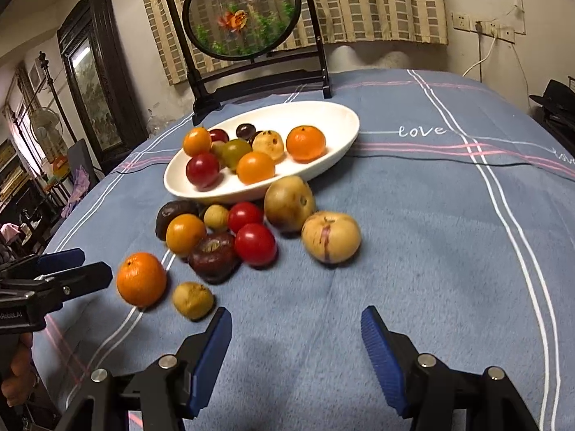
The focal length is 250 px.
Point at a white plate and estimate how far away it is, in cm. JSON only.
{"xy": [337, 120], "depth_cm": 30.9}
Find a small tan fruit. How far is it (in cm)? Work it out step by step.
Pixel: (330, 235)
Edges: (301, 233), (360, 242)
Span in pixels = √((360 − 301)² + (242 − 233)²) = 60 px
Physical span ≈ 3.9 cm
Distance from the camera = focal length × physical span / span in pixels = 250 × 3.9 / 60 = 16.2 cm
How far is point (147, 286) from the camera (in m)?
0.17
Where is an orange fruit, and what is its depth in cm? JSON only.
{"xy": [140, 276], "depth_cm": 16.7}
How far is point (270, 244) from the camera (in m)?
0.18
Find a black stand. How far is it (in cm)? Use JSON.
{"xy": [206, 102], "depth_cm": 57.9}
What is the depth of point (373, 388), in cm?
11.2
